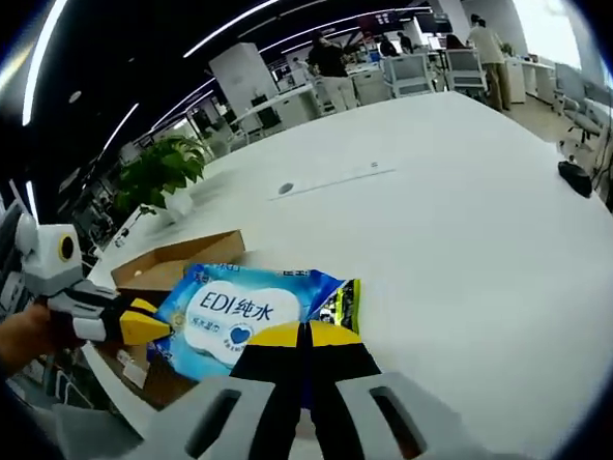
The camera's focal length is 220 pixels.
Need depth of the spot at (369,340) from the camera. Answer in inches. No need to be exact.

8 inches

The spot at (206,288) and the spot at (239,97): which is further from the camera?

the spot at (239,97)

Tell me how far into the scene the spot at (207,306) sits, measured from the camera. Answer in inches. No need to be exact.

7 inches

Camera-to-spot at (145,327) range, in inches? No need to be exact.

5 inches

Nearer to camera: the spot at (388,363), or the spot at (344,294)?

the spot at (388,363)

